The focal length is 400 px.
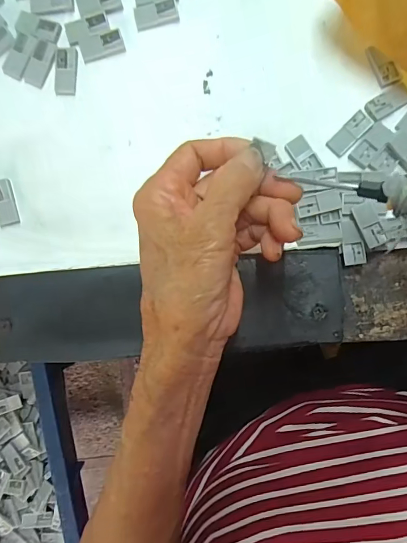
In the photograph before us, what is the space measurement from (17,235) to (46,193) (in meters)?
0.032

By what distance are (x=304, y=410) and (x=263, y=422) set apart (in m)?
0.031

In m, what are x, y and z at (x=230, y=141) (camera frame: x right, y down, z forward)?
(0.014, -0.069, 0.214)

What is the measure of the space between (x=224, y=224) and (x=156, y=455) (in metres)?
0.119

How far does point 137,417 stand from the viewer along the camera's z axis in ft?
0.627

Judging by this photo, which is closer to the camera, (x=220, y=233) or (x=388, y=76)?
(x=220, y=233)

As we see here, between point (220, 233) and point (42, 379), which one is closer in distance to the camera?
point (220, 233)

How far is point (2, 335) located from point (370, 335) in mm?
229

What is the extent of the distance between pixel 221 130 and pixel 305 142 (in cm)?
5.4

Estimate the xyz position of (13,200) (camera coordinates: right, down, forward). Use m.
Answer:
(-0.121, -0.045, 0.258)

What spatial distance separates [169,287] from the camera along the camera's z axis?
0.175 m

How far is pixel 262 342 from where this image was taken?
24.1cm

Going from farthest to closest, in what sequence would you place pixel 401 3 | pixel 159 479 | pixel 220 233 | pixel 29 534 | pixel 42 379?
1. pixel 29 534
2. pixel 42 379
3. pixel 401 3
4. pixel 159 479
5. pixel 220 233

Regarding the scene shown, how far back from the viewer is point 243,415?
1.185 feet

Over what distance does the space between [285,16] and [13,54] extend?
0.175m

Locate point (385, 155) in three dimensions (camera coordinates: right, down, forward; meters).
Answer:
(0.113, -0.072, 0.246)

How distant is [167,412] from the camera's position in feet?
0.624

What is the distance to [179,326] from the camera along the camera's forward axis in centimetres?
17.4

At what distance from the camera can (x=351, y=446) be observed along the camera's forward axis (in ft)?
0.803

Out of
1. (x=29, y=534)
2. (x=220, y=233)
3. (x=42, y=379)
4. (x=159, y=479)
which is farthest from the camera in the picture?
(x=29, y=534)

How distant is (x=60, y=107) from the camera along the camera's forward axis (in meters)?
0.261

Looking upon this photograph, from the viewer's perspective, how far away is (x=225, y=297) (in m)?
0.184

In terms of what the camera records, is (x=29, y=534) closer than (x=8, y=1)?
No
